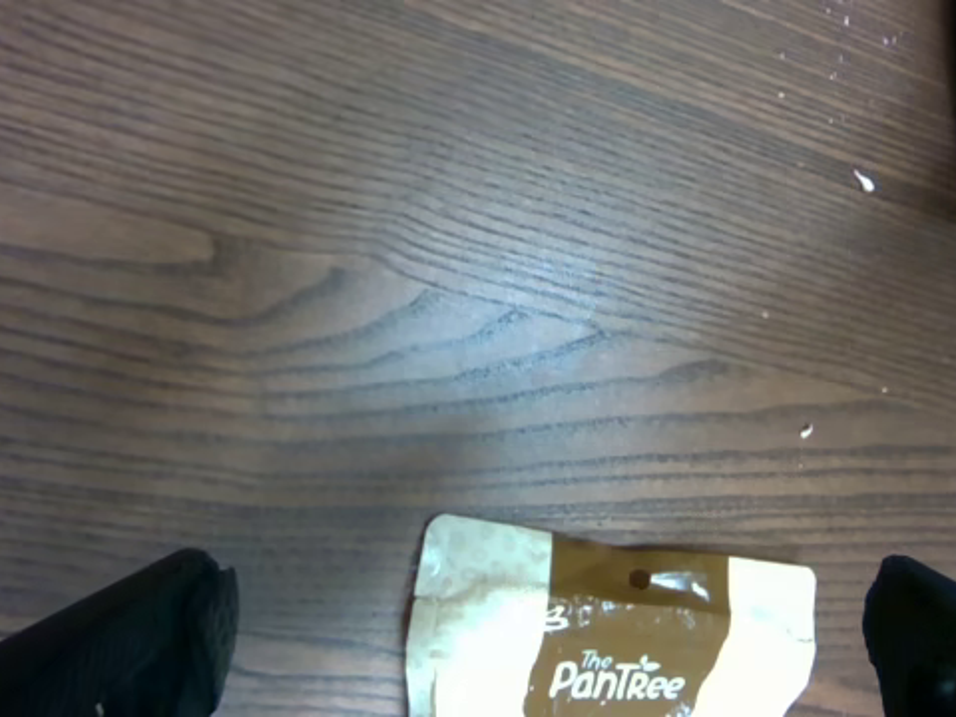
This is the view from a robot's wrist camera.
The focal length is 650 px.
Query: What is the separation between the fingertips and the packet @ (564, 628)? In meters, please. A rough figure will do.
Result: The packet @ (564, 628) is 0.13 meters away.
